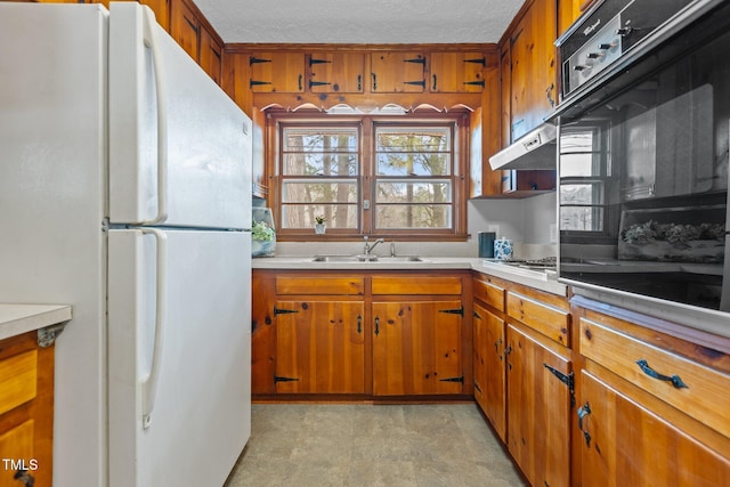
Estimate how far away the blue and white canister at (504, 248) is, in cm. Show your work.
Endpoints: (503, 237), (503, 260)
Actual size ~ 16.2 cm
Size in pixels = 260 - 237 = 23 px
Focal length ~ 360 px
Depth = focal length * actual size / size in pixels = 360 * 16.2 / 23 = 253.6 cm
